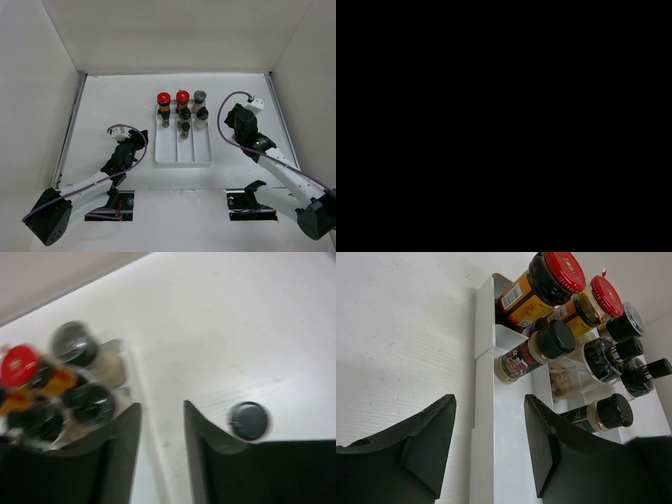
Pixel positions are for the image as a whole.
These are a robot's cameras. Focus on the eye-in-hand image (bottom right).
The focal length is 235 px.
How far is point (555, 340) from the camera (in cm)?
24.1
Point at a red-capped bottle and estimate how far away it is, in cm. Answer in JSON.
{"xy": [549, 277], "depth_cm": 25.5}
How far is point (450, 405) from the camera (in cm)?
13.6
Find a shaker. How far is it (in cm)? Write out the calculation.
Location: (534, 351)
Edge pixels: (527, 340), (540, 366)
Span in the image = √((540 - 527)² + (366 - 340)²) = 29 px
Actual span ≈ 3.4 cm
Distance = focal length · actual span / span in the image = 235 · 3.4 / 29 = 27.6 cm
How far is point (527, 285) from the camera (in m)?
0.276
